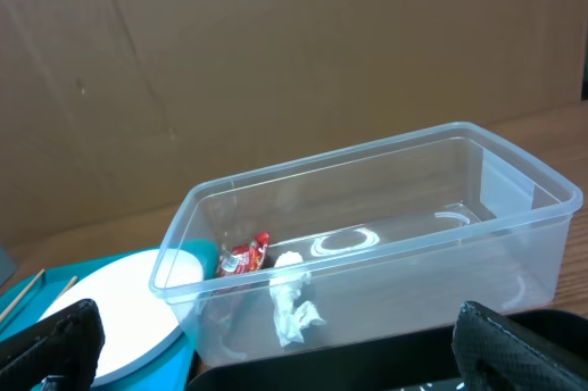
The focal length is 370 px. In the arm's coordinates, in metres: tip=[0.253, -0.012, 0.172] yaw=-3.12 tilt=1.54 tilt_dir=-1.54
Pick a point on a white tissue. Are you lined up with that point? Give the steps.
White tissue: at (294, 318)
Where the gripper would land, going straight down: below the picture
Gap right in the picture ≈ -0.025 m
Gap up in the picture ≈ 0.143 m
Picture right, in the arm's axes = (cos(yaw), sin(yaw)) = (cos(-3.12), sin(-3.12)) = (-1.000, -0.022)
Picture up, in the arm's axes = (-sin(yaw), cos(yaw)) = (0.022, -1.000)
Move = gap right × picture right + gap up × picture up = -0.025 × (-1.000, -0.022) + 0.143 × (0.022, -1.000) = (0.028, -0.142) m
Goal = tip + move = (0.253, -0.012) + (0.028, -0.142) = (0.281, -0.154) m
Distance to move = √(0.028² + (-0.142)²) = 0.145 m
Lined up (within 0.02 m)? 0.145 ≥ 0.02, so no
